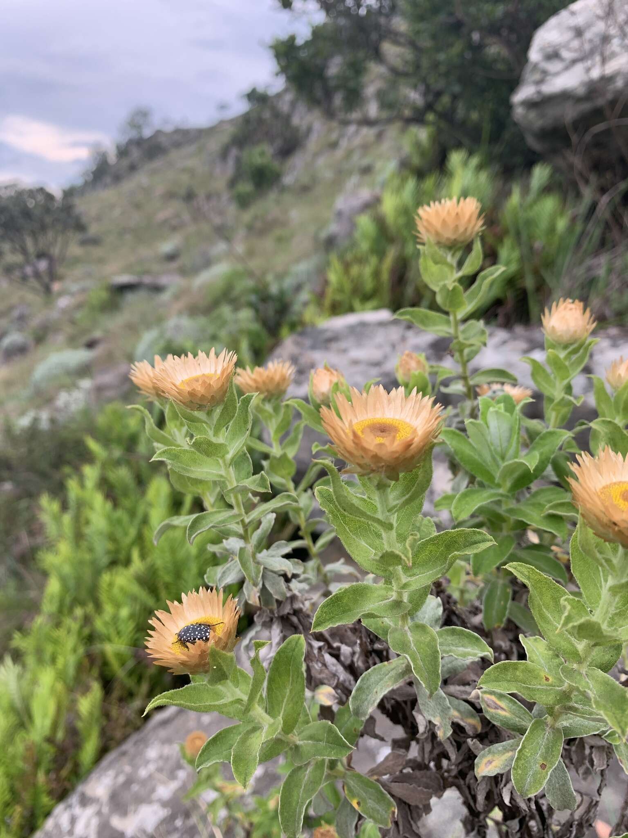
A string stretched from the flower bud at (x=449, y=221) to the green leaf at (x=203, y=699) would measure 9.5 inches.
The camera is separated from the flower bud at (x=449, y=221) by 12.1 inches.
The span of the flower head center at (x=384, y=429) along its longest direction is 0.8 inches.
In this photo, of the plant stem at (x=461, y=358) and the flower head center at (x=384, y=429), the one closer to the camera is the flower head center.
